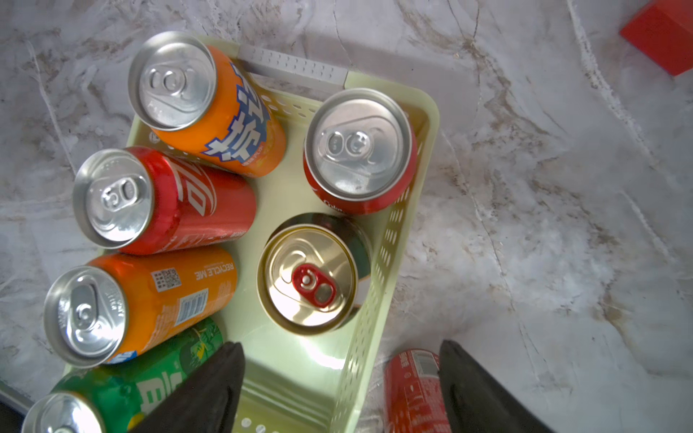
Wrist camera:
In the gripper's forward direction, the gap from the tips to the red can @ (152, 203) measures 61 mm.
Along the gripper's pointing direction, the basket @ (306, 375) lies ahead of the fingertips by 86 mm.
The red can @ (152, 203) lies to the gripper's left.
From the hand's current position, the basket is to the left.
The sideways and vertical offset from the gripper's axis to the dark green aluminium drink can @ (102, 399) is 144 mm to the left and 68 mm down.
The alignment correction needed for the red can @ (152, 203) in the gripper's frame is 107 mm to the left and 33 mm up.
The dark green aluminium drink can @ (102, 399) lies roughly 160 mm from the fingertips.
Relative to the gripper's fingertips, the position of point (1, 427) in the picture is lower.
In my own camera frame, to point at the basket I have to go down.
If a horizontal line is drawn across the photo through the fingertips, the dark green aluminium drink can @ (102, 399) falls below it.
